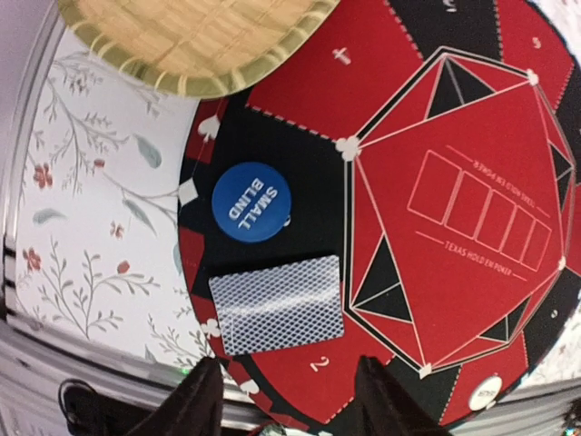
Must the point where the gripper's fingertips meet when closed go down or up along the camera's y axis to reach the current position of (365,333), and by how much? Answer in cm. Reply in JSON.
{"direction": "down", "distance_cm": 3.8}

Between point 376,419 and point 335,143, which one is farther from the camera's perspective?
point 335,143

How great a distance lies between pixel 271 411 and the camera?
0.216 m

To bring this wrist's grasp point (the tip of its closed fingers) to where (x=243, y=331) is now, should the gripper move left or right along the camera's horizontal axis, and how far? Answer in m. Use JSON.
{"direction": "left", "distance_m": 0.030}

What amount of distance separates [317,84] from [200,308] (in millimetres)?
164

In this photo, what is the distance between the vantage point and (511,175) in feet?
0.712

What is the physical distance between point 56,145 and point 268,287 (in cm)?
17.4

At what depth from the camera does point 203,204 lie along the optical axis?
0.185 meters

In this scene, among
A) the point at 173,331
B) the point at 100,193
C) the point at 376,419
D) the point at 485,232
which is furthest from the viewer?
the point at 485,232

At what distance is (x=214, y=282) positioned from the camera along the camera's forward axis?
18.8cm

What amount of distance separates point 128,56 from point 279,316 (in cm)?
18.6

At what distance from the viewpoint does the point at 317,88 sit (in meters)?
0.183

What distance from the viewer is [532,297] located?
246mm

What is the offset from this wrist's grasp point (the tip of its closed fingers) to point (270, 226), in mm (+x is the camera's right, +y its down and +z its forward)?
(-11, -44, 96)

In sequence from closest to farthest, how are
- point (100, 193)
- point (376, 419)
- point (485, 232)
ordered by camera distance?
point (376, 419) < point (100, 193) < point (485, 232)

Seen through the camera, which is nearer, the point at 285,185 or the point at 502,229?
the point at 285,185

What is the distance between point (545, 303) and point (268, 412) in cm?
31.2

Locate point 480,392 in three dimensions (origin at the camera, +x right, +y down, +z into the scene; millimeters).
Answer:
(209, 194, 252)

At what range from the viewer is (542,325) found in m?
0.259

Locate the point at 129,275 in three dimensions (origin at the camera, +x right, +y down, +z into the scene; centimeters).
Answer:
(-10.6, 4.1, 18.7)

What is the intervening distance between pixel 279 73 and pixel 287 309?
154 millimetres

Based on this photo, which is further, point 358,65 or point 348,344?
point 348,344

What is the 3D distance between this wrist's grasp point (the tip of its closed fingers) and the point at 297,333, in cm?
11.2

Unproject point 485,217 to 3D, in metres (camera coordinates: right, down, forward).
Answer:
(0.161, 0.003, 0.218)

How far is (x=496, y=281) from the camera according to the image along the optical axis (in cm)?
23.2

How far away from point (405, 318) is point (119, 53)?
264 mm

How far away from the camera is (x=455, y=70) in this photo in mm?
195
